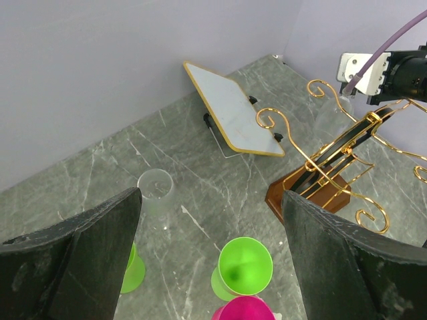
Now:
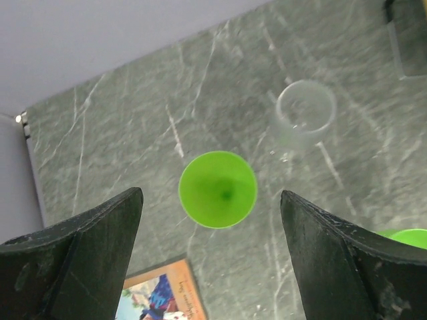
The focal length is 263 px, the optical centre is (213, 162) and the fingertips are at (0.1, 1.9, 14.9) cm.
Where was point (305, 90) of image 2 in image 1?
[155, 174]
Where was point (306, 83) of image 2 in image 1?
[152, 171]
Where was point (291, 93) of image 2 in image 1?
[147, 178]
